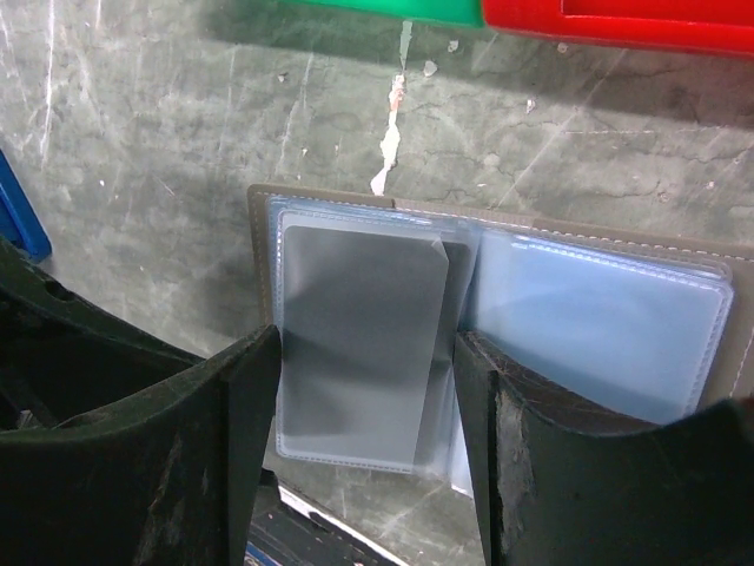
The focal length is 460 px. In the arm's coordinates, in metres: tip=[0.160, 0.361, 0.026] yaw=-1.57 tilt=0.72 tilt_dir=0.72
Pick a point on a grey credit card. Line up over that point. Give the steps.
Grey credit card: at (359, 331)
Spot straight below the gripper: (376, 332)
Gap right in the picture: about -0.001 m
Gap up in the picture: about 0.003 m
Picture right, in the arm's axes = (cos(yaw), sin(yaw)) = (cos(-1.57), sin(-1.57)) = (0.001, -1.000)
Picture up, in the arm's axes = (-sin(yaw), cos(yaw)) = (1.000, 0.001)
Move = gap right * picture right + gap up * picture up = -0.001 * (0.001, -1.000) + 0.003 * (1.000, 0.001) = (0.003, 0.001) m
Goal = tip + move = (0.160, 0.361) + (0.003, 0.001) = (0.163, 0.362) m
Length of the move = sqrt(0.003^2 + 0.001^2) = 0.003 m
Lined up before moving (within 0.02 m)? 0.003 < 0.02, so yes
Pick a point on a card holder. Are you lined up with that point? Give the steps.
Card holder: at (566, 223)
Spot straight below the gripper: (376, 332)
Gap right in the picture: about 0.050 m
Gap up in the picture: about 0.038 m
Picture right, in the arm's axes = (cos(yaw), sin(yaw)) = (cos(-1.57), sin(-1.57)) = (0.001, -1.000)
Picture up, in the arm's axes = (-sin(yaw), cos(yaw)) = (1.000, 0.001)
Move = gap right * picture right + gap up * picture up = 0.050 * (0.001, -1.000) + 0.038 * (1.000, 0.001) = (0.038, -0.050) m
Goal = tip + move = (0.160, 0.361) + (0.038, -0.050) = (0.198, 0.311) m
Length of the move = sqrt(0.038^2 + (-0.050)^2) = 0.063 m
Lined up (within 0.02 m)? 0.063 >= 0.02, so no
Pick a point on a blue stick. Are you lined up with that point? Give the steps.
Blue stick: at (19, 218)
Spot straight below the gripper: (376, 332)
Gap right in the picture: about -0.234 m
Gap up in the picture: about 0.010 m
Picture right, in the arm's axes = (cos(yaw), sin(yaw)) = (cos(-1.57), sin(-1.57)) = (0.001, -1.000)
Picture up, in the arm's axes = (-sin(yaw), cos(yaw)) = (1.000, 0.001)
Move = gap right * picture right + gap up * picture up = -0.234 * (0.001, -1.000) + 0.010 * (1.000, 0.001) = (0.010, 0.234) m
Goal = tip + move = (0.160, 0.361) + (0.010, 0.234) = (0.170, 0.595) m
Length of the move = sqrt(0.010^2 + 0.234^2) = 0.234 m
Lined up (within 0.02 m)? 0.234 >= 0.02, so no
